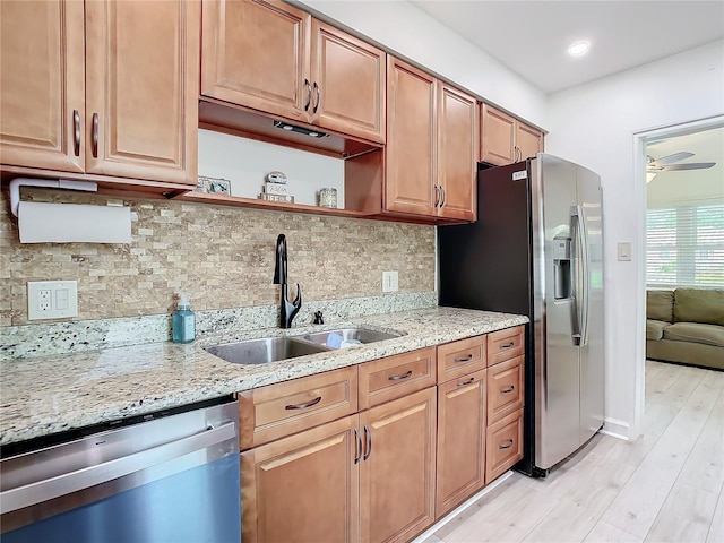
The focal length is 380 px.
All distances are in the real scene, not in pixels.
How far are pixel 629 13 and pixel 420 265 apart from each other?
1.75 meters

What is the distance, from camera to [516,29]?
219 cm

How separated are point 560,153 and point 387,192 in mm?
1836

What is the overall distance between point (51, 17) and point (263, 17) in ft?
2.25

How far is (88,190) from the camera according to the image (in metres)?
1.23

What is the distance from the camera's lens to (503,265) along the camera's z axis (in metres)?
2.24

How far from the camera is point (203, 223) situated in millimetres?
1598

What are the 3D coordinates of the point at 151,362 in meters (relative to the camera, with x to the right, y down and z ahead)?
(-0.65, 0.28, 1.18)

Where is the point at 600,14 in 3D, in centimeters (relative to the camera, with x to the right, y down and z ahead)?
(127, -137, 204)

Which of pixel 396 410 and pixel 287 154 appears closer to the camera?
pixel 396 410

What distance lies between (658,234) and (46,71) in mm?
6545

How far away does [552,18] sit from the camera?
6.82 ft

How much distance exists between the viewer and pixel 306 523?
1193 mm

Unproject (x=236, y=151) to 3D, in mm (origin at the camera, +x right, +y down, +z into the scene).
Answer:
(-559, -539, 1709)

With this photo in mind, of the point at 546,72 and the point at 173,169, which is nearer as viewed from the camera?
the point at 173,169

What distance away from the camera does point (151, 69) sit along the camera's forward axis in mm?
1181

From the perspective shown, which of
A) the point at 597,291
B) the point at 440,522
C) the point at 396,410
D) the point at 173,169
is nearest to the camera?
the point at 173,169

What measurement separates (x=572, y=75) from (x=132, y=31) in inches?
108

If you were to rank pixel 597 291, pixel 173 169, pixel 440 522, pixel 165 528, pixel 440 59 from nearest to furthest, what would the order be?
pixel 165 528
pixel 173 169
pixel 440 522
pixel 440 59
pixel 597 291

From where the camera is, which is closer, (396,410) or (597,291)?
(396,410)

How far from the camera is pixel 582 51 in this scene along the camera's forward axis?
2.39 meters

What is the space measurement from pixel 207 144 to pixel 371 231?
98 cm

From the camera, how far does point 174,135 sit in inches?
48.4
